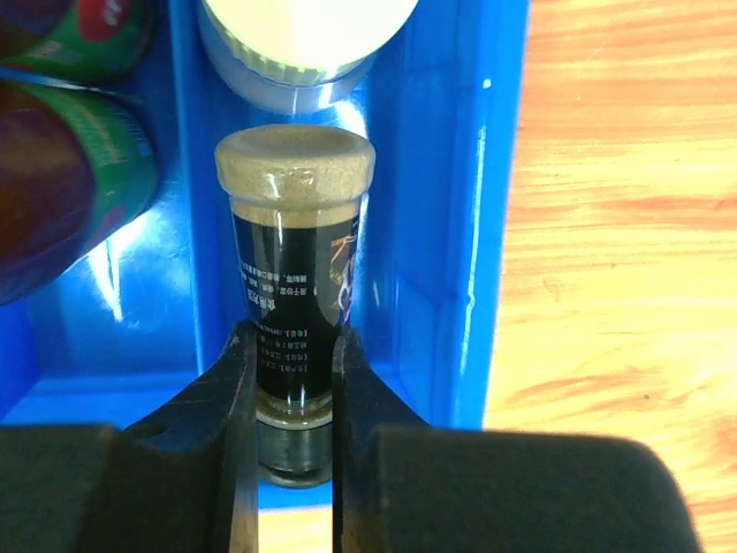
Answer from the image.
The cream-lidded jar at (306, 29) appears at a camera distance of 0.092 metres.
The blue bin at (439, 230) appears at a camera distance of 0.162 metres.
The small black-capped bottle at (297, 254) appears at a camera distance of 0.113 metres.
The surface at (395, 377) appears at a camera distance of 0.227 metres.
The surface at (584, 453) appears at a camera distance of 0.035 metres.
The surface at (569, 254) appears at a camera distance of 0.247 metres.
